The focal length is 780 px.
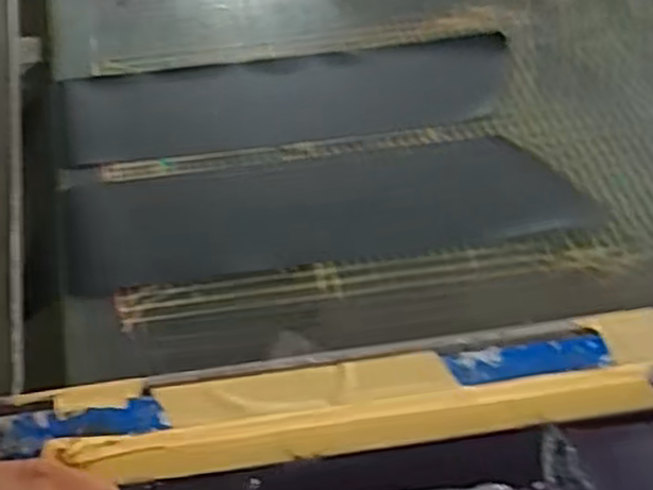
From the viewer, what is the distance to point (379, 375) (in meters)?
0.551

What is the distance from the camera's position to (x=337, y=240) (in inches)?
24.95

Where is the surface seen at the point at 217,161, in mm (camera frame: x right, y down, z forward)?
(-96, -73, 668)

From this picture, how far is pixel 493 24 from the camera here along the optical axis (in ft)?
2.634

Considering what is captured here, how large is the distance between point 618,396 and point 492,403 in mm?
87

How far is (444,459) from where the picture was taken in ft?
1.810

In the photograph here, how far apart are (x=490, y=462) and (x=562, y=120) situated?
32.9cm

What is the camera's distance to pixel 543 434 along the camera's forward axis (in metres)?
0.570

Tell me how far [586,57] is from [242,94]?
0.329 metres

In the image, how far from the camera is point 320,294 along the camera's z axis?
1.999ft

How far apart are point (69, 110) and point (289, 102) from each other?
0.657ft

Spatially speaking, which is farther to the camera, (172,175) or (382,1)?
(382,1)

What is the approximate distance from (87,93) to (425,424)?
39.8 centimetres

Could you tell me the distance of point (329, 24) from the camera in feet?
2.530

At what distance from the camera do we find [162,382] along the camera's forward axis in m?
0.523

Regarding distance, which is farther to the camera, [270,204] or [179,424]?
[270,204]

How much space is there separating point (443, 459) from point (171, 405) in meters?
0.183

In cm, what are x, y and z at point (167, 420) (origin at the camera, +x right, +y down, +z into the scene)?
(-10.6, 11.5, 51.0)

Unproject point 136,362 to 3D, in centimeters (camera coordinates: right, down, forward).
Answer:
(-14.0, 8.7, 56.3)

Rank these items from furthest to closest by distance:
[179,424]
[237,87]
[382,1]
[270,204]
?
[382,1] → [237,87] → [270,204] → [179,424]

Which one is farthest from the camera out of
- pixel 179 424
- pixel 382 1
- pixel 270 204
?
pixel 382 1

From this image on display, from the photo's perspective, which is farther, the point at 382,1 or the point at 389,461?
the point at 382,1

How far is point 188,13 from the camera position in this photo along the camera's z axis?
0.772 meters
